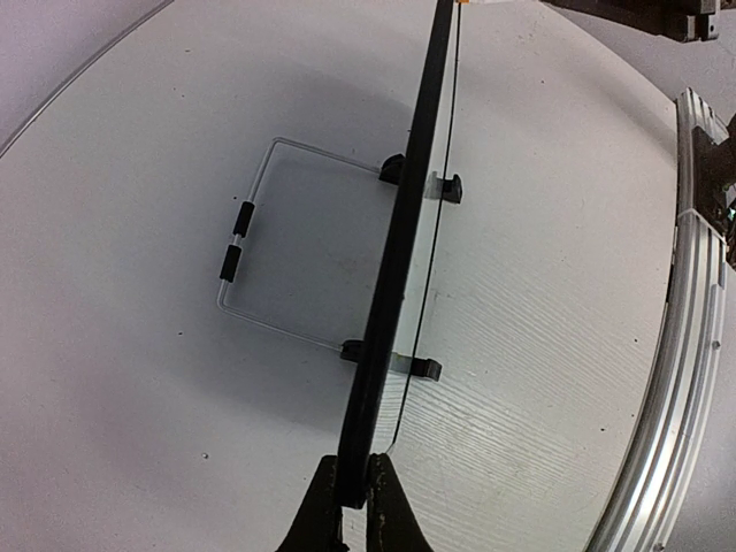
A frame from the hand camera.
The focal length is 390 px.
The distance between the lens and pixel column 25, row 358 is 24.1 cm.
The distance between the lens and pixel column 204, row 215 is 30.5 cm.
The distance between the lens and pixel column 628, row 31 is 46.8 cm.
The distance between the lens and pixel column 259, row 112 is 34.6 cm.
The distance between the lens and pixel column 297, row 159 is 33.4 cm.
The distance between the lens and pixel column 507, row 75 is 41.7 cm.
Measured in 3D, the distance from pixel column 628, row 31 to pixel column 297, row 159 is 61.2 cm.
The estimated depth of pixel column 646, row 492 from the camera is 26.5 cm.
